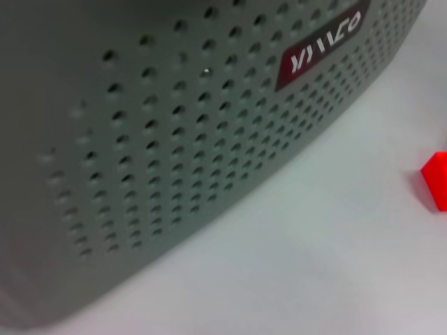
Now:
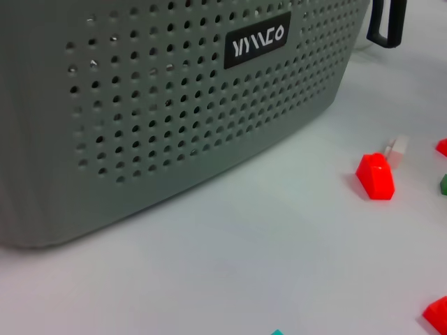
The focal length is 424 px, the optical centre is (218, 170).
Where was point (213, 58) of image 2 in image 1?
[262, 85]
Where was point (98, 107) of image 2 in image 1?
[101, 196]
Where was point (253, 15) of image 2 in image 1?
[325, 14]
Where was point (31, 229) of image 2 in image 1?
[28, 317]
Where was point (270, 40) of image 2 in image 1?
[341, 34]
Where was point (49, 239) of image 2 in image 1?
[53, 317]
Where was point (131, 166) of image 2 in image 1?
[149, 229]
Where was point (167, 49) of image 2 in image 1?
[199, 100]
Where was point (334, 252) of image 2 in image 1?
[398, 299]
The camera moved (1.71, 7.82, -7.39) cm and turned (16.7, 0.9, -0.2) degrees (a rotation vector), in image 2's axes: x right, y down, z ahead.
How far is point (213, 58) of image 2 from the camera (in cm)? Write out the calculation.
Match in image 1: (262, 85)
Lens distortion: small
With the camera's turn undone = (262, 85) rotated by (-16.7, -0.9, 0.2) degrees = (255, 210)
Parallax in y = 210 - 58 = 152 px
Pixels from centre = 210 - 170 = 40 px
Depth = (focal length · move down - pixels from centre · move ahead) / parallax = (424 · 7.82 - 40 · (-7.39)) / 152 = (3315.68 - (-295.6)) / 152 = 3611.28 / 152 = 23.8 cm
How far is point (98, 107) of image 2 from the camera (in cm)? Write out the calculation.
Match in image 1: (101, 196)
Lens distortion: small
With the camera's turn undone = (101, 196) rotated by (-16.7, -0.9, 0.2) degrees = (86, 326)
Parallax in y = 326 - 107 = 219 px
Pixels from centre = 326 - 170 = 156 px
Depth = (focal length · move down - pixels from centre · move ahead) / parallax = (424 · 7.82 - 156 · (-7.39)) / 219 = (3315.68 - (-1152.84)) / 219 = 4468.52 / 219 = 20.4 cm
